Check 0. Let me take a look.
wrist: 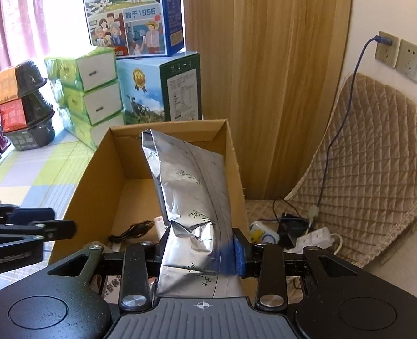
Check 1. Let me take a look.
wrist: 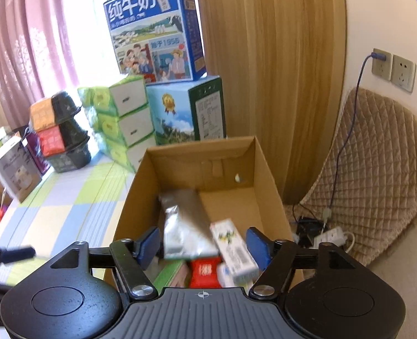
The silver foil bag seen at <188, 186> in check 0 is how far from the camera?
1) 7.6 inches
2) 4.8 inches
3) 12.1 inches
2) 4.8 inches
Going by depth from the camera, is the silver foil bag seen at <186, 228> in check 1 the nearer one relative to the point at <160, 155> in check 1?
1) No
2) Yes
2) Yes
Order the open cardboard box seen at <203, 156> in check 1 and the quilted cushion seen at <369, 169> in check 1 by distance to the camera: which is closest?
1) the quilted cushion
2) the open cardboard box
2) the open cardboard box
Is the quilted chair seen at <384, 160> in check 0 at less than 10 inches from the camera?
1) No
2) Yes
1) No
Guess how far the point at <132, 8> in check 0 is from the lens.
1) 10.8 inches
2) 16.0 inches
2) 16.0 inches
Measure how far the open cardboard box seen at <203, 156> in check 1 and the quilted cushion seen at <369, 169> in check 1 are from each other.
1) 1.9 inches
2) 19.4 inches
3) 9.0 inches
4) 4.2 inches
2) 19.4 inches
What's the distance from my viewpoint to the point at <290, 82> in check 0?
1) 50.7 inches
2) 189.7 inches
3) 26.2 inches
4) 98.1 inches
3) 26.2 inches
